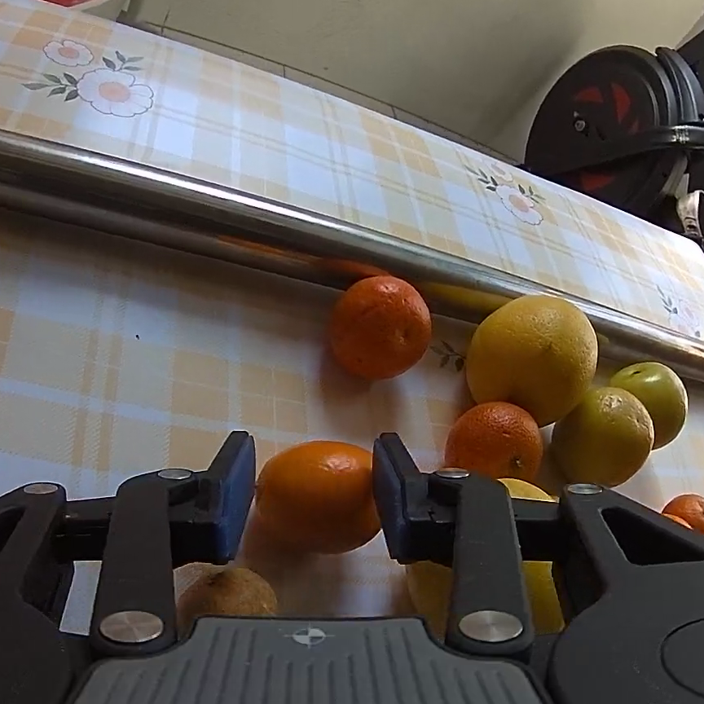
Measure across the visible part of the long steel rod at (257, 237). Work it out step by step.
Real size ≈ 2.6 cm
Opposite edges: (250, 266), (267, 198)
Size in pixels = √((267 − 250)² + (266 − 198)²) = 70 px
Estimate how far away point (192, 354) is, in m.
0.208
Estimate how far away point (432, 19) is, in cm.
128.8
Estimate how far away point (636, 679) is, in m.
0.047
